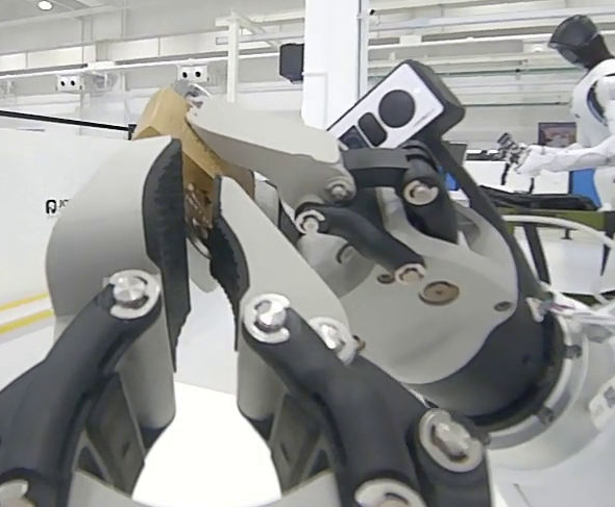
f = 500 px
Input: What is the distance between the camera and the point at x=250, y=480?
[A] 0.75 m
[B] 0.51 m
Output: [B] 0.51 m
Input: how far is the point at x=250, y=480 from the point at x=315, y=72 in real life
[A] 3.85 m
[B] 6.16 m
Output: [B] 6.16 m
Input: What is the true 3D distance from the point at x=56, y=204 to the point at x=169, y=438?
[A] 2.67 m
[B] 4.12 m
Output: [A] 2.67 m
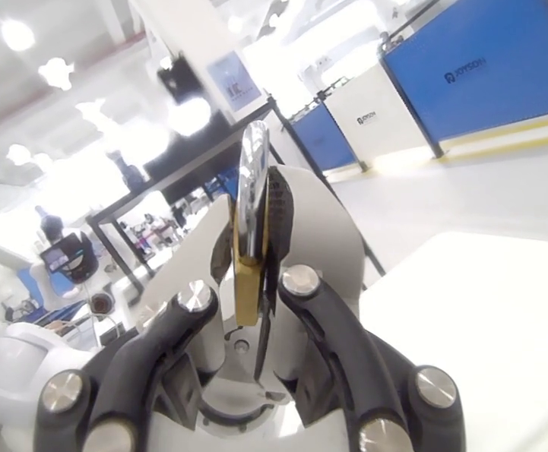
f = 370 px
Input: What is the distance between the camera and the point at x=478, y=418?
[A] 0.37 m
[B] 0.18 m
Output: [A] 0.37 m
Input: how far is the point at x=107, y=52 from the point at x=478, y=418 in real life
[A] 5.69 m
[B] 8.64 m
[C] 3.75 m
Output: [A] 5.69 m
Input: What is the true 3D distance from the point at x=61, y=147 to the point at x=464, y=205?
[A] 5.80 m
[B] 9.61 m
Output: [A] 5.80 m
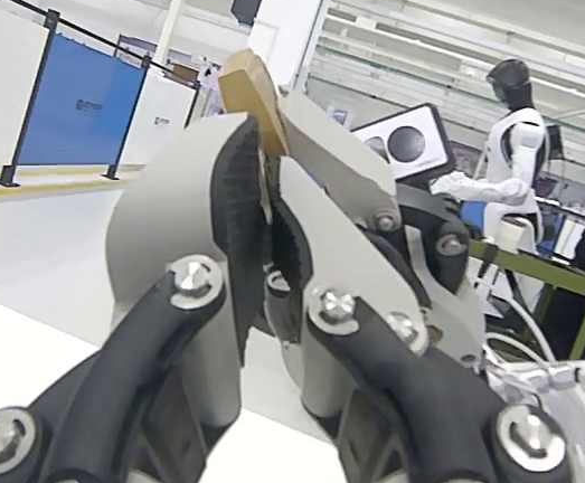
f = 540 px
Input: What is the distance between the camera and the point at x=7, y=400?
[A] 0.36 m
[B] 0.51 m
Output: [B] 0.51 m
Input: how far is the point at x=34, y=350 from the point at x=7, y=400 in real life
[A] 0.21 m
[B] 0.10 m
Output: [B] 0.10 m
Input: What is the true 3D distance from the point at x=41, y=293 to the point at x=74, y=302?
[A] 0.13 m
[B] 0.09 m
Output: [A] 0.13 m
